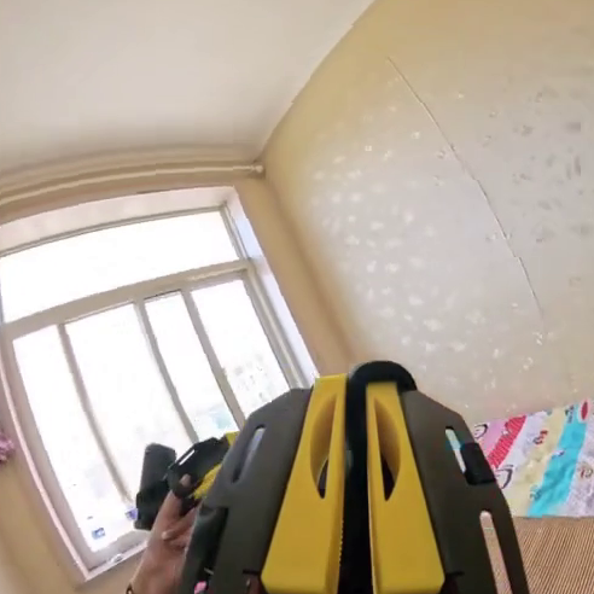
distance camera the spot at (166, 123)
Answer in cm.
211.6
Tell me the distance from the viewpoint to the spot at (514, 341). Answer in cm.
138.7
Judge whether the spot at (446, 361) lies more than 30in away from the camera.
yes
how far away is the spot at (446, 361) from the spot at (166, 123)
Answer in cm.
230.9
